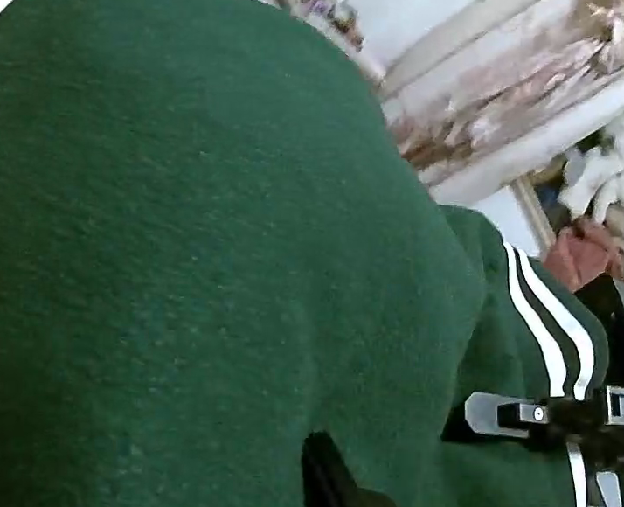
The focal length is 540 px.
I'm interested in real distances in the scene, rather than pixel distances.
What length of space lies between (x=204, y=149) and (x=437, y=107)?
4.712ft

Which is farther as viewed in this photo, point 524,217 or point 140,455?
point 524,217

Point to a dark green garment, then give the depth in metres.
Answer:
(161,253), 0.079 metres

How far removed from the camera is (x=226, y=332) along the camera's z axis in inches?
3.23

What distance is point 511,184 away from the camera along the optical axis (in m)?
1.452

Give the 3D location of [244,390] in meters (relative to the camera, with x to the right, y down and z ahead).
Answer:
(-0.010, 0.021, 0.082)

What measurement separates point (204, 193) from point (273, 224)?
0.015 m

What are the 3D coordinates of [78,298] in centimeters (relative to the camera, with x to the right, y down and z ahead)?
(-3.3, 0.6, 7.1)

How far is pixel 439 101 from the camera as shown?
1.433 meters

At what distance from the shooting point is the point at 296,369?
0.093 metres

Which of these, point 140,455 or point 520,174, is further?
point 520,174

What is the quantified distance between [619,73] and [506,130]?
0.364m

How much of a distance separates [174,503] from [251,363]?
0.026 meters

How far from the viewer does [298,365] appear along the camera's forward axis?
0.094m

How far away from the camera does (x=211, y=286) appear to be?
8.3cm

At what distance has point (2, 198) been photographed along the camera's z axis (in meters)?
0.075

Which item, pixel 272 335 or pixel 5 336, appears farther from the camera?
pixel 272 335

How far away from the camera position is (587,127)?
126.0cm
